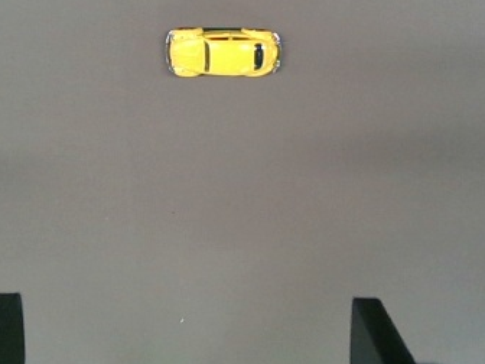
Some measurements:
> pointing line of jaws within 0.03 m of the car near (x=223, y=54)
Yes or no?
no
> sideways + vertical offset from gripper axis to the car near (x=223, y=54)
right by 0.009 m / up by 0.066 m
